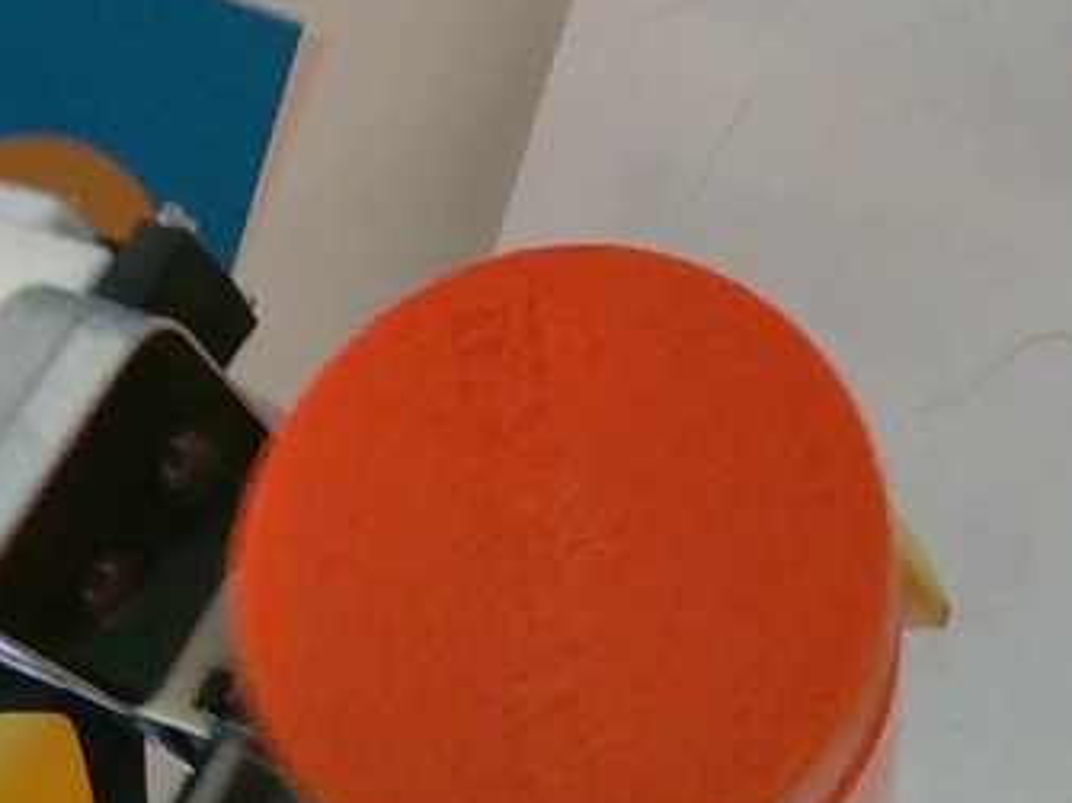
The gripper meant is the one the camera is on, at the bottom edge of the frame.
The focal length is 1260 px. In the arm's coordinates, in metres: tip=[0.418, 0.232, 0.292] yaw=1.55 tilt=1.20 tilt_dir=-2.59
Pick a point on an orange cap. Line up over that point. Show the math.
Orange cap: pixel (564, 619)
Where the gripper would land: (616, 778)
Error right in the picture ≈ 0.010 m (measured in the arm's xy plane; from this camera angle, the point appears left of the landing spot)
Error up in the picture ≈ 0.008 m
Picture right, in the arm's axes = (cos(yaw), sin(yaw)) = (cos(1.55), sin(1.55)) = (0.021, 1.000)
Picture up, in the arm's axes = (-sin(yaw), cos(yaw)) = (-1.000, 0.021)
Move = error right × picture right + error up × picture up = 0.010 × (0.021, 1.000) + 0.008 × (-1.000, 0.021) = (-0.008, 0.010) m
Goal = tip + move = (0.418, 0.232) + (-0.008, 0.010) = (0.410, 0.242) m
Length of the move = √((-0.008)² + 0.010²) = 0.013 m
Lined up to begin with (within 0.02 m)? 0.013 < 0.02, so yes
